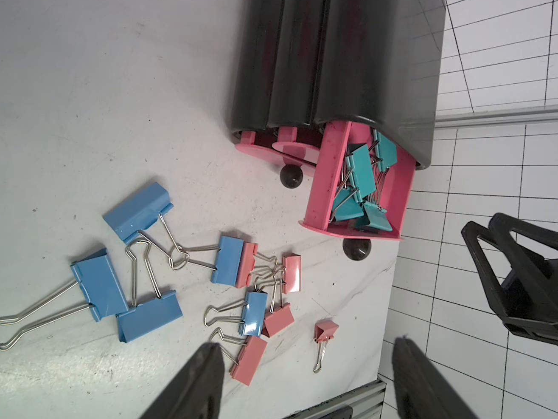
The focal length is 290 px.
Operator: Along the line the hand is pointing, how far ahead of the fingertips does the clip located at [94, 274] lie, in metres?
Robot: 0.114 m.
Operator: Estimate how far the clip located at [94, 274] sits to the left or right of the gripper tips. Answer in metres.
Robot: 0.163 m to the left.
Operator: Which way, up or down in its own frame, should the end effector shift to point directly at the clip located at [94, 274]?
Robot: Down.
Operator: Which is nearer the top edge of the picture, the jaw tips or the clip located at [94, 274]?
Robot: The clip located at [94, 274].
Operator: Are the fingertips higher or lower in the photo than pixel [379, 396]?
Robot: Higher.
